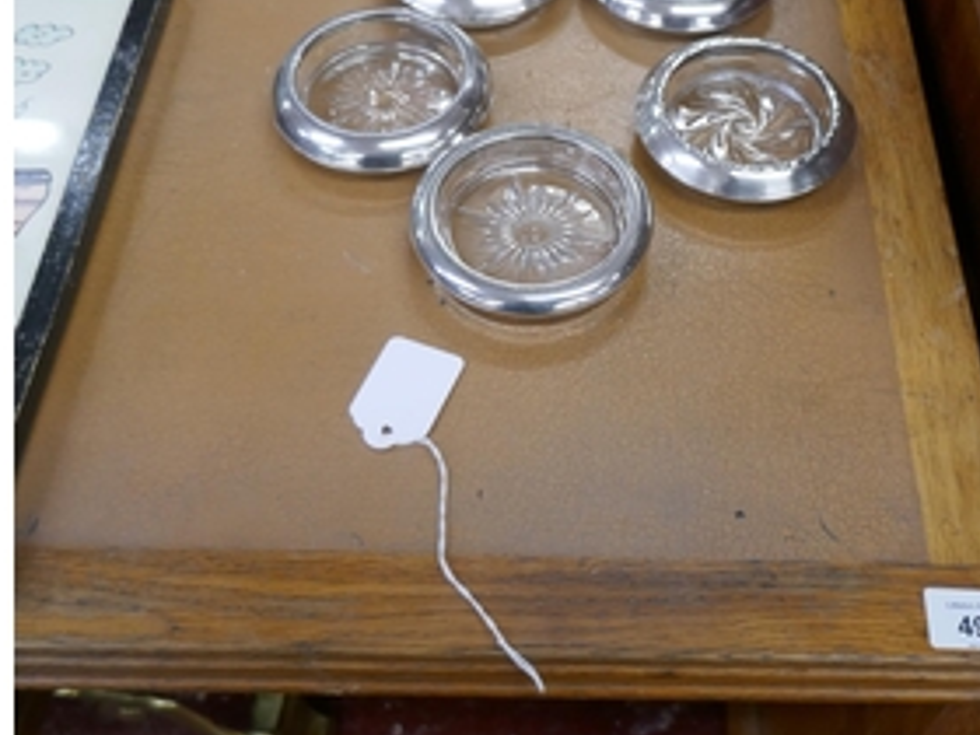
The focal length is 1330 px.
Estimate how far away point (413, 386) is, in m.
0.715
